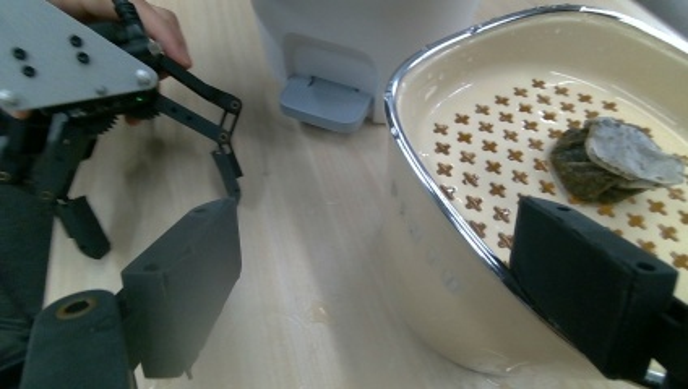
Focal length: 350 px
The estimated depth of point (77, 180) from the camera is 26cm.
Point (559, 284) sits 7cm from the camera.
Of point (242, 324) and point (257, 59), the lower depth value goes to point (242, 324).
